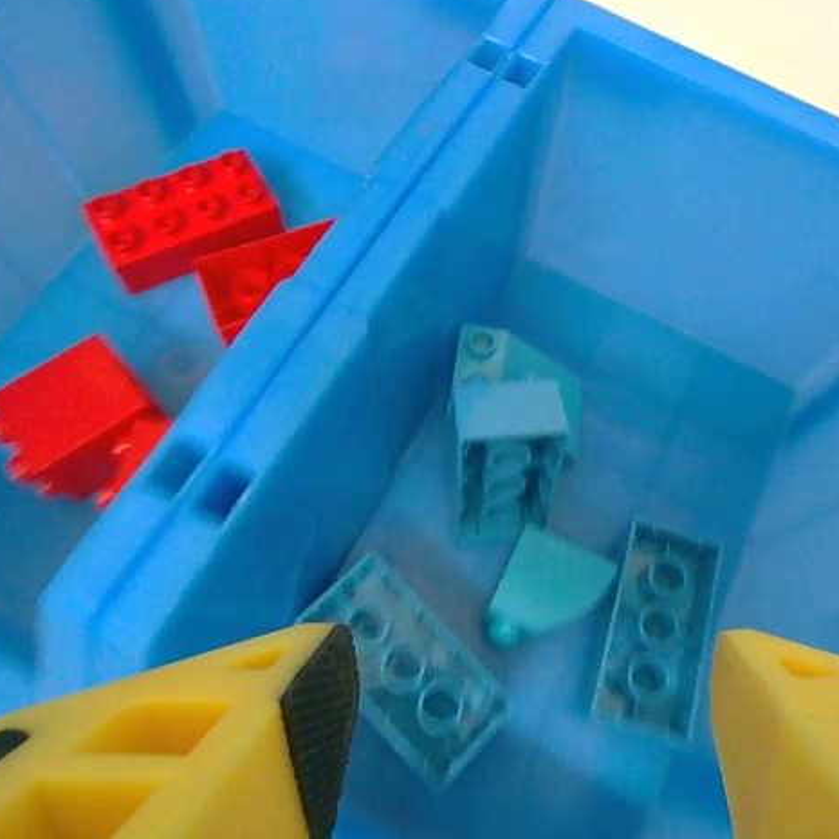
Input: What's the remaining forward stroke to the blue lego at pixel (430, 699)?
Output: The blue lego at pixel (430, 699) is 7.9 cm ahead.
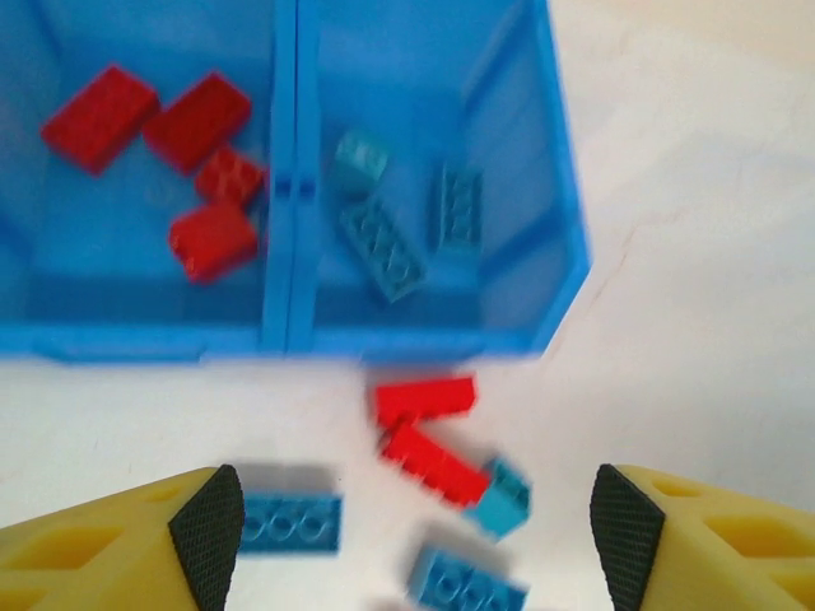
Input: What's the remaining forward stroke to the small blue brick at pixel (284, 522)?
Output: The small blue brick at pixel (284, 522) is 12.3 cm ahead.
